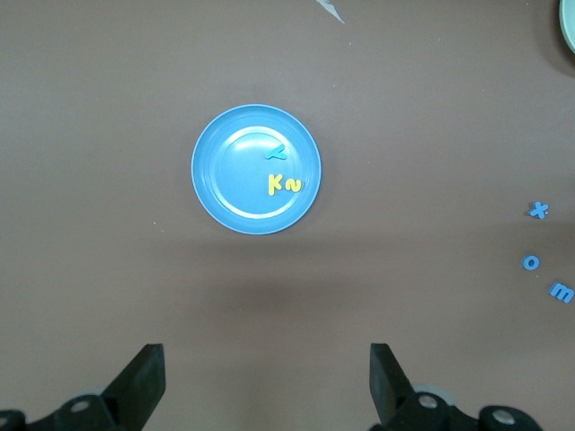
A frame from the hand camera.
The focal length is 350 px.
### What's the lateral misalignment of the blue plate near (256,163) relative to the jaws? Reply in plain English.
Just about 4.3 cm to the left.

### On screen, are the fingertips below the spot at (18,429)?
No.

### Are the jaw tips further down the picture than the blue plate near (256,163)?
Yes.

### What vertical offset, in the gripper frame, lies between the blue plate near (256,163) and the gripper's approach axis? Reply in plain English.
About 11.5 cm up.

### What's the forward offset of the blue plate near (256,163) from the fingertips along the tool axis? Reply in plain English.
That'd be 39.3 cm.

